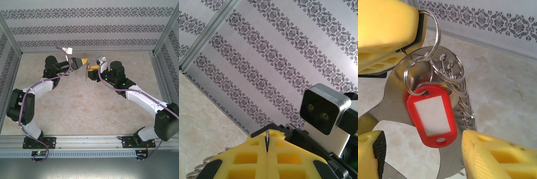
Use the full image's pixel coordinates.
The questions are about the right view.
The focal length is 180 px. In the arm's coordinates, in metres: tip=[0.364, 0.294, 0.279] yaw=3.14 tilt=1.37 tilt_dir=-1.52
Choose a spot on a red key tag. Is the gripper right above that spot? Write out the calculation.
Red key tag: pixel (433, 118)
Where the gripper would land: (425, 144)
Error right in the picture ~ 0.007 m
Error up in the picture ~ 0.007 m
Picture right, in the arm's axes = (cos(yaw), sin(yaw)) = (cos(3.14), sin(3.14)) = (-1.000, 0.002)
Picture up, in the arm's axes = (-sin(yaw), cos(yaw)) = (-0.002, -1.000)
Move = error right * picture right + error up * picture up = 0.007 * (-1.000, 0.002) + 0.007 * (-0.002, -1.000) = (-0.007, -0.007) m
Goal = tip + move = (0.364, 0.294) + (-0.007, -0.007) = (0.357, 0.287) m
Length of the move = sqrt((-0.007)**2 + (-0.007)**2) = 0.010 m
Lined up (within 0.02 m)? 0.010 < 0.02, so yes
